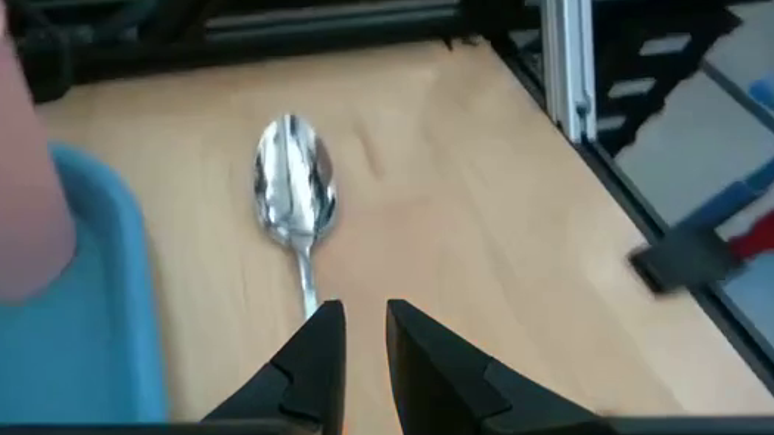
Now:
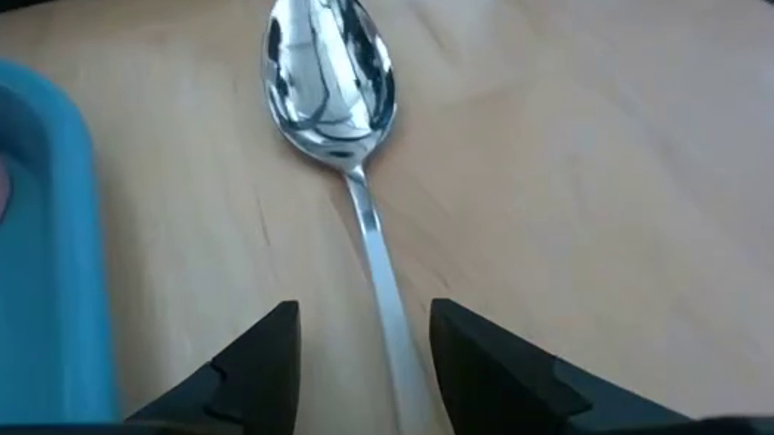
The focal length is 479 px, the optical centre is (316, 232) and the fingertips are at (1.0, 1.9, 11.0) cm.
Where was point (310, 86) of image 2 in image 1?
[281, 194]
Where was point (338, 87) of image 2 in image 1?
[299, 200]
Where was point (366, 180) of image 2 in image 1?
[310, 259]
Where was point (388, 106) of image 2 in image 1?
[328, 214]
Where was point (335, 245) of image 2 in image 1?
[287, 304]
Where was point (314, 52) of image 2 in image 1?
[286, 171]
